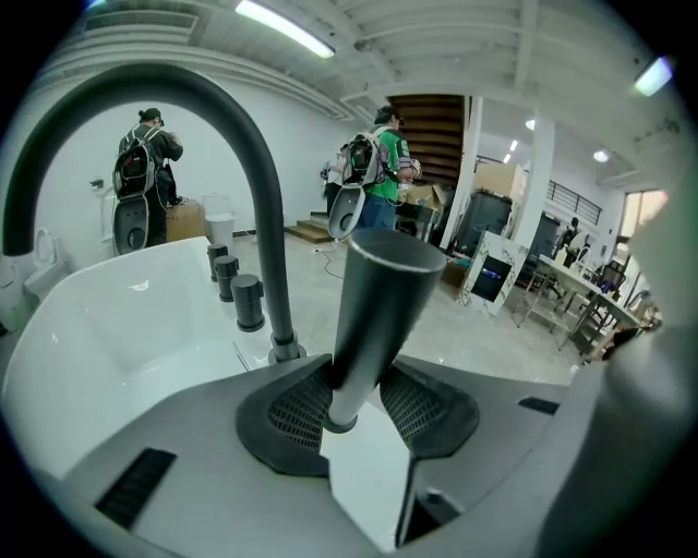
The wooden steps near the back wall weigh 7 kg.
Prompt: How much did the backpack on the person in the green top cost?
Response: Can't tell from the photo.

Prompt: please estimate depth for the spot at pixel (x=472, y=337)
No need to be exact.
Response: Approximately 114 cm.

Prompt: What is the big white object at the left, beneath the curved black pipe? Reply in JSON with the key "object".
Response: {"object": "bathtub"}

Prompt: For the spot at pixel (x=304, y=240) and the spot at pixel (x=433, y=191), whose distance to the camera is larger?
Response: The spot at pixel (x=304, y=240).

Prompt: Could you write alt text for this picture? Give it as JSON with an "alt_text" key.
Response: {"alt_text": "Fisheye view from a gripper holding a dark cylindrical object beside a white tub with a black arched faucet, with people wearing backpacks in a bright room behind."}

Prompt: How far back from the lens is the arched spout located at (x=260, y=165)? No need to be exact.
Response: Approximately 9 cm.

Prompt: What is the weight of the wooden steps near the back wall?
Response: 7 kg

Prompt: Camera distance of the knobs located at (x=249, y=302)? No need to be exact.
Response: Approximately 22 cm.

